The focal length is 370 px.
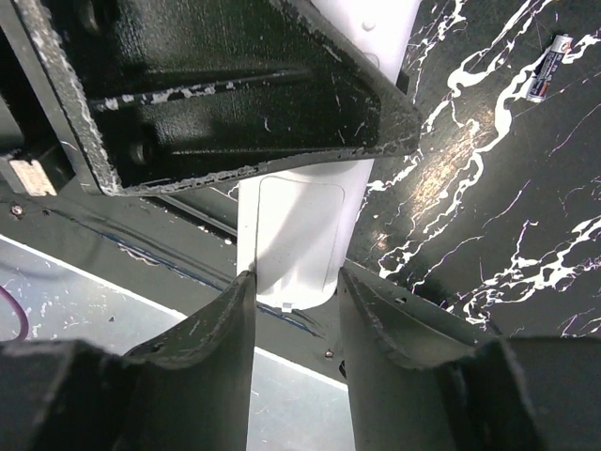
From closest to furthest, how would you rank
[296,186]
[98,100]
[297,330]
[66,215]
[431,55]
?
[98,100] → [296,186] → [431,55] → [66,215] → [297,330]

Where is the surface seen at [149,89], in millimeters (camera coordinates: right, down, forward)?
(-34, -31, 81)

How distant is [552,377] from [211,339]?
6.4 centimetres

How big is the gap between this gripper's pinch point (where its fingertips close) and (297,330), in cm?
27.6

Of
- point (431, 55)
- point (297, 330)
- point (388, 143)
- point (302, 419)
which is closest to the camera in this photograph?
point (388, 143)

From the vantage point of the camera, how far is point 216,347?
0.074m

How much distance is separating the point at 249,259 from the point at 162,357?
79mm

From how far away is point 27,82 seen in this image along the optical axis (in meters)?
0.078

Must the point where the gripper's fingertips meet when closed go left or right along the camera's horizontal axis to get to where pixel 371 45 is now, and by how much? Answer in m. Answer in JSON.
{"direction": "right", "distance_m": 0.019}

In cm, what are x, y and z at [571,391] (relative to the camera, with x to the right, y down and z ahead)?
(2.3, 1.4, 3.1)

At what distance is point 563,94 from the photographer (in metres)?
0.261

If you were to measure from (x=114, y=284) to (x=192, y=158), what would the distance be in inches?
13.92

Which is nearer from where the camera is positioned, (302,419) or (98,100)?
(98,100)

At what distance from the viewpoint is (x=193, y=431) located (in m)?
0.065

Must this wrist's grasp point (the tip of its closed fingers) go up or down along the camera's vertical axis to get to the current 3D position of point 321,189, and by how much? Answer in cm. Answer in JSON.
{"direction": "up", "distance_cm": 3.3}

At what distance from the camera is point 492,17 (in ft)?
0.785

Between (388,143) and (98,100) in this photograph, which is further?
(388,143)

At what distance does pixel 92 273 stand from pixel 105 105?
1.205 feet

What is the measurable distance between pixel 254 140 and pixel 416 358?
66mm

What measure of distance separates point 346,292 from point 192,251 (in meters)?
0.274

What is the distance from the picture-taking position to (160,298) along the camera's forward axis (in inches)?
15.70

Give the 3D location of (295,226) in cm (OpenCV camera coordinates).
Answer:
(-0.3, -0.1, 13.4)

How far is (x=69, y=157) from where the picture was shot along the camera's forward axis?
0.083m

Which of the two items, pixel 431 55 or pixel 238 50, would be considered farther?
pixel 431 55

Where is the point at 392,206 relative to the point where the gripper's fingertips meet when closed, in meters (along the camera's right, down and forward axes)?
(0.079, -0.040, 0.171)

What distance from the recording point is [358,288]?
116 mm

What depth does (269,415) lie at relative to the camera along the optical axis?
50.8cm
